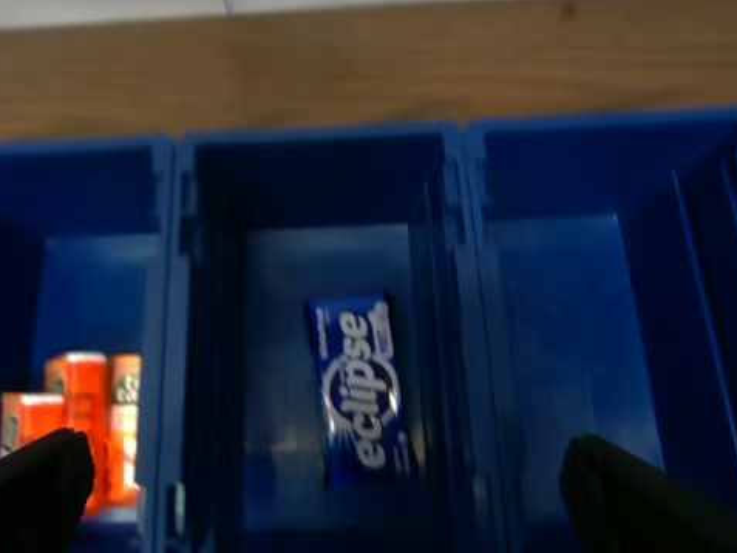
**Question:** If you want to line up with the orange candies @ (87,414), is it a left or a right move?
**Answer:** Left.

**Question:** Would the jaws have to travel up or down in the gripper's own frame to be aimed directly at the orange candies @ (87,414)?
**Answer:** Down.

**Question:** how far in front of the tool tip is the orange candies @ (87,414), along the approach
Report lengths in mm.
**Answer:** 75 millimeters.

